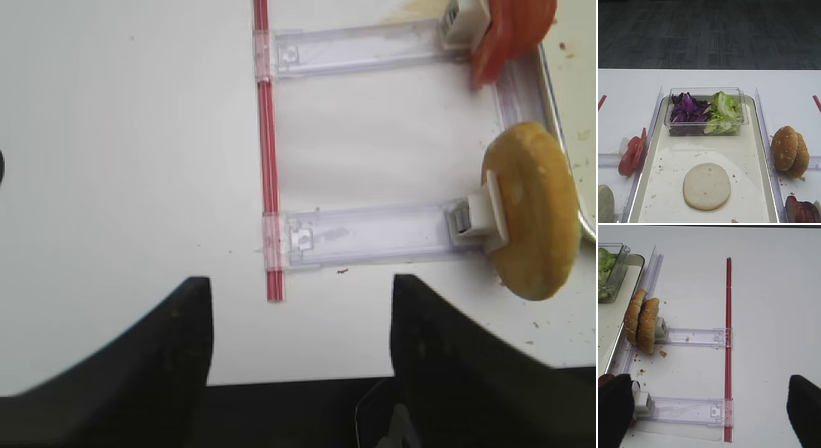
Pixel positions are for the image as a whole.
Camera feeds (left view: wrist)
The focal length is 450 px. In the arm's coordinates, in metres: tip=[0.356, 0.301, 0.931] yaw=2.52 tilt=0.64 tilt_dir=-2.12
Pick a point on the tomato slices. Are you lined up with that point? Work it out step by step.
Tomato slices: pixel (513, 27)
Where the gripper would land, going straight down: (311, 316)
Gap right in the image: about 0.123 m
Gap up in the image: about 0.168 m
Image right, in the arm's axes = (cos(yaw), sin(yaw)) = (cos(2.52), sin(2.52)) = (-0.813, 0.582)
Image up, in the arm's axes = (-sin(yaw), cos(yaw)) = (-0.582, -0.813)
Move = gap right * image right + gap up * image up = 0.123 * (-0.813, 0.582) + 0.168 * (-0.582, -0.813) = (-0.198, -0.065) m
New position = tip + move = (0.356, 0.301) + (-0.198, -0.065) = (0.158, 0.236) m
Distance to move = sqrt((-0.198)^2 + (-0.065)^2) = 0.208 m
Lined up (within 0.02 m)? 0.208 >= 0.02, so no
